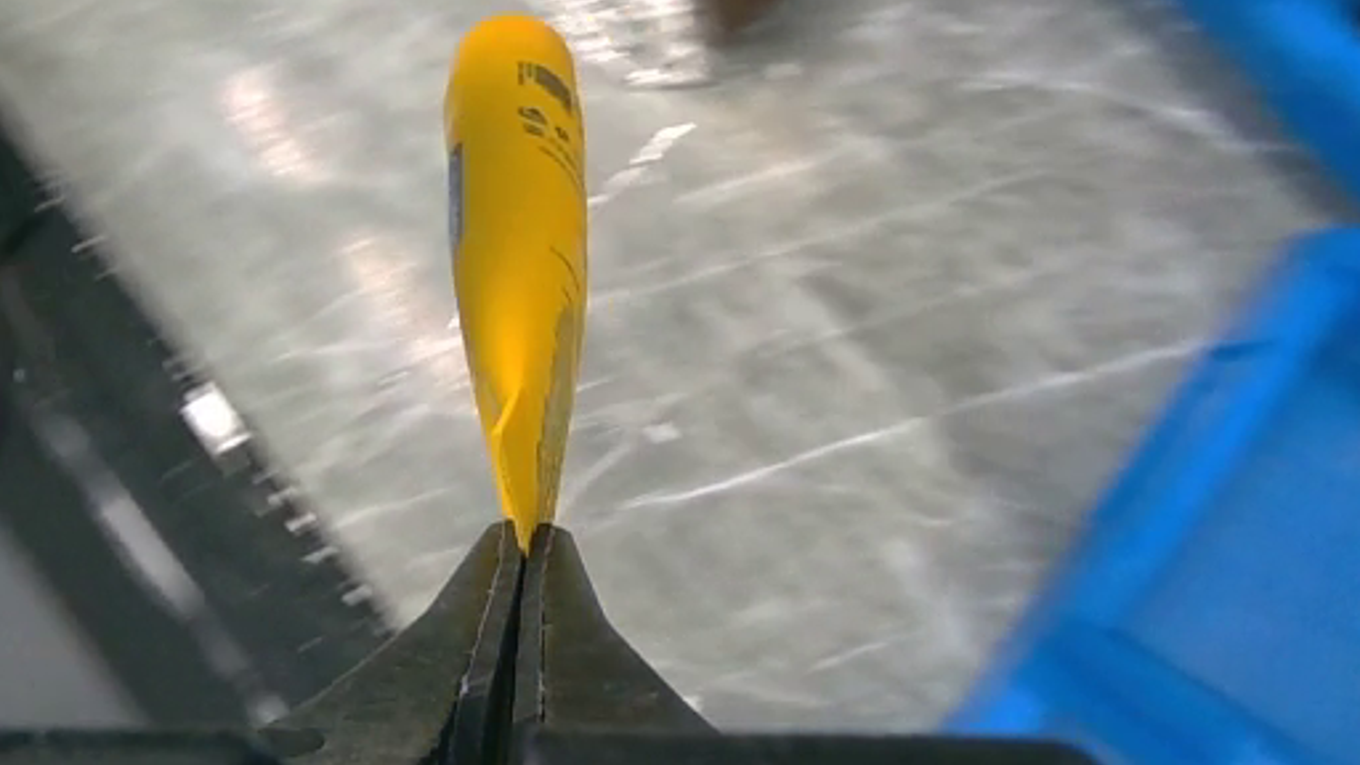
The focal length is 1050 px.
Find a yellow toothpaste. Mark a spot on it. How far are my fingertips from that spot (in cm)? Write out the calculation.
Where the fingertips would meet: at (526, 549), depth ≈ 14.9 cm
Yellow toothpaste: at (511, 99), depth ≈ 19.3 cm
Ahead = object depth − fingertip depth = 19.3 − 14.9 = 4.4 cm
Right of the fingertips ≈ -0.4 cm
Down from the fingertips ≈ -7.7 cm
Straight-line distance = √(ahead² + right² + down²) = √(4.4² + (-0.4)² + (-7.7)²) = 8.9 cm
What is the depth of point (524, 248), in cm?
16.1
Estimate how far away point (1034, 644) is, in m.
0.332
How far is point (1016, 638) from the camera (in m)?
0.362
